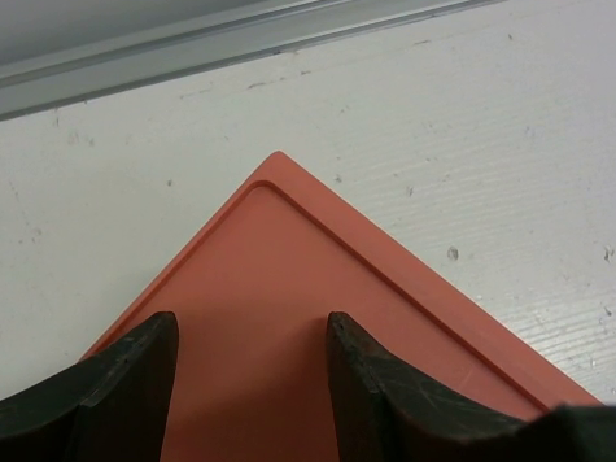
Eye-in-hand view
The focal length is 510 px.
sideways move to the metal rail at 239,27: 1.4cm to the left
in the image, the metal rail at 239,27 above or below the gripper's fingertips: above
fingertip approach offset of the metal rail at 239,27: 27.7cm
